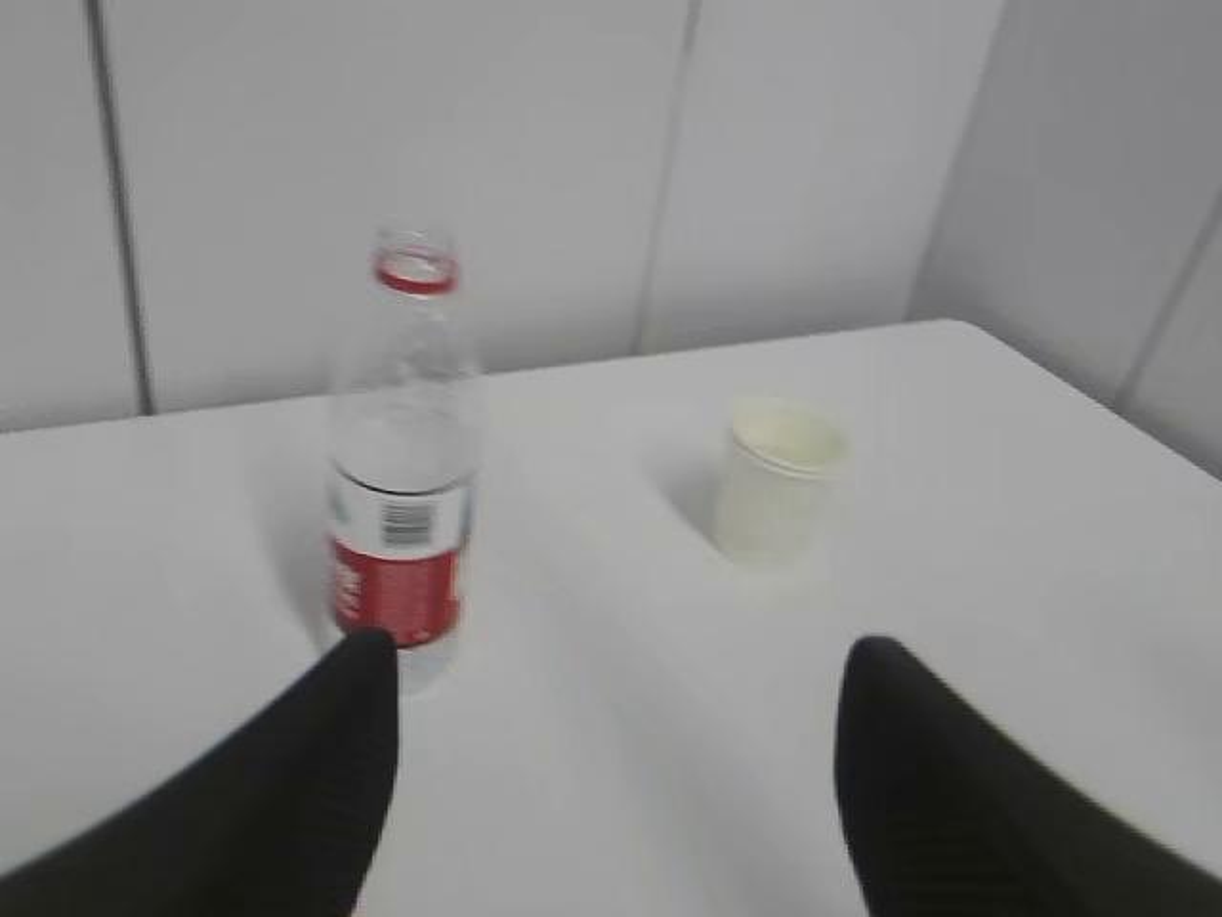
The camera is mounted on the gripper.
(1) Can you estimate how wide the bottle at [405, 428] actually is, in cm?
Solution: 5.9 centimetres
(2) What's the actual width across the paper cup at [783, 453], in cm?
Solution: 6.2 centimetres
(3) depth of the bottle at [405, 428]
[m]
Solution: 0.373 metres
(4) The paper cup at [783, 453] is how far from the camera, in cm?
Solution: 56.9 centimetres
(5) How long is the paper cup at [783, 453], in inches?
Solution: 3.9 inches
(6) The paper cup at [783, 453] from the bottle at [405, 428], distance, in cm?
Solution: 27.1 centimetres
